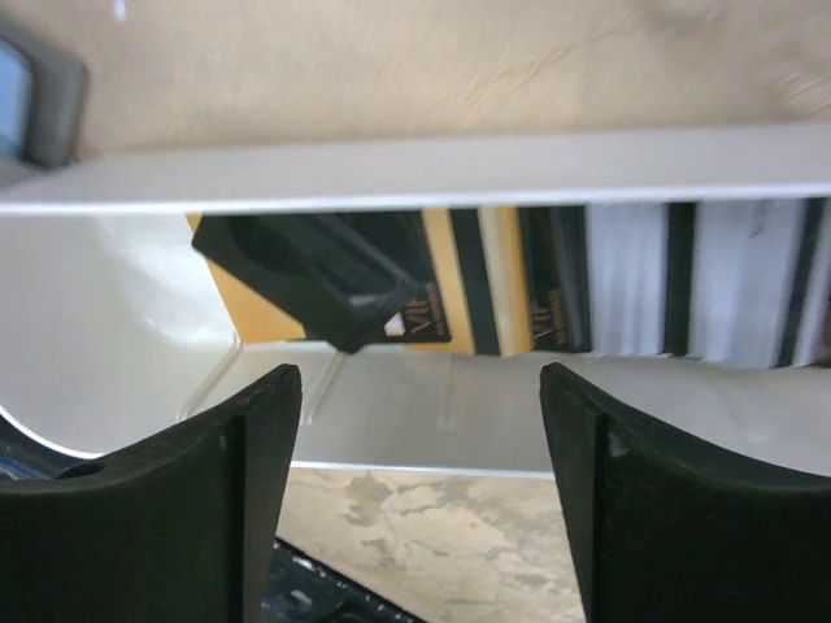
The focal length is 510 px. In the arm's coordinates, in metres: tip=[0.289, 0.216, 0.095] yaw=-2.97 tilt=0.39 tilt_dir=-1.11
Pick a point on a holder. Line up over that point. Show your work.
Holder: pixel (39, 91)
Spot straight below the gripper: (440, 275)
Offset right in the image ≈ -0.166 m
Offset up in the image ≈ 0.068 m
Image right, in the arm's axes = (cos(yaw), sin(yaw)) = (cos(-2.97), sin(-2.97)) = (-0.985, -0.171)
Image up, in the arm's axes = (-sin(yaw), cos(yaw)) = (0.171, -0.985)
Move = offset right × image right + offset up × image up = -0.166 × (-0.985, -0.171) + 0.068 × (0.171, -0.985) = (0.175, -0.039) m
Goal = tip + move = (0.289, 0.216) + (0.175, -0.039) = (0.464, 0.177) m
Length of the move = √(0.175² + (-0.039)²) = 0.179 m
Lined up to begin with (within 0.02 m)? 0.179 ≥ 0.02, so no
